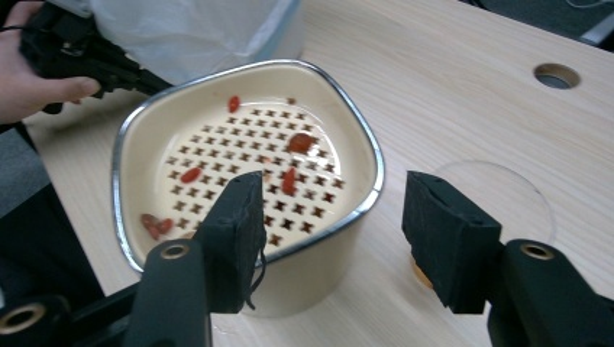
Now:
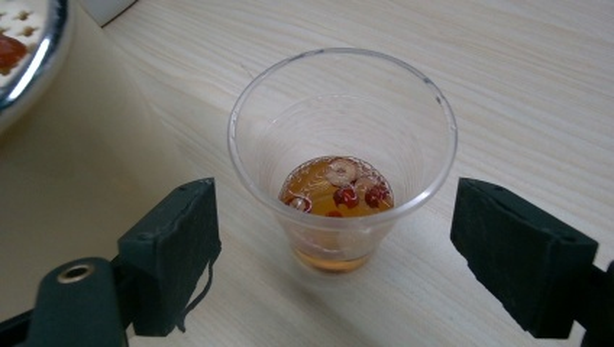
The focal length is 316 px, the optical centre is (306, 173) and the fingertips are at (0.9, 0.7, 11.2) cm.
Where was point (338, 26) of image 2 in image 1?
[447, 107]
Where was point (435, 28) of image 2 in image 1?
[526, 118]
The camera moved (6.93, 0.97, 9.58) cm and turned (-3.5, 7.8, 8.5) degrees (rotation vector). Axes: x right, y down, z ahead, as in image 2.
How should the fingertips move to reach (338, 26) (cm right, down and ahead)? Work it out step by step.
Match in image 1: (447, 107)
Lens distortion: small
Corrected for the turn = (447, 107) rotated by (3.5, -7.8, -8.5) degrees = (388, 74)
Shift in x = 388 - 338 = 50 px
Pixels from centre = 388 - 306 = 82 px
Depth = (focal length × move right - pixels from centre × move ahead) / shift = (316 × 6.93 - 82 × 9.58) / 50 = (2189.88 - 785.56) / 50 = 1404.32 / 50 = 28.1 cm
Right of the camera = (x - centre x) × depth / focal length = (338 - 306) × 28.1 / 316 = 2.8 cm
Down from the camera = (y - centre y) × depth / focal length = (26 - 173) × 28.1 / 316 = -13.1 cm
From the fingertips = (right, down, depth) - fingertips = (2.8, -13.1, 28.1) - (0.9, 0.7, 11.2) = (1.9, -13.8, 16.9) cm
Between the fingers? no
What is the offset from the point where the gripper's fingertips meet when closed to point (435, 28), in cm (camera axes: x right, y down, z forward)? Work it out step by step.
Match in image 1: (526, 118)
Lens distortion: small
Corrected for the turn = (526, 118) rotated by (3.5, -7.8, -8.5) degrees = (459, 76)
Shift in y = 76 - 28 = 48 px
Pixels from centre = 76 - 173 = -97 px
Depth = (focal length × move down - pixels from centre × move ahead) / shift = (316 × 0.97 - (-97) × 9.58) / 48 = (306.52 - (-929.26)) / 48 = 1235.78 / 48 = 25.7 cm
Right of the camera ≈ 10.6 cm
Down from the camera ≈ -12.0 cm
From the fingertips = (right, down, depth) - fingertips = (10.6, -12.0, 25.7) - (0.9, 0.7, 11.2) = (9.7, -12.7, 14.5) cm
Between the fingers? no
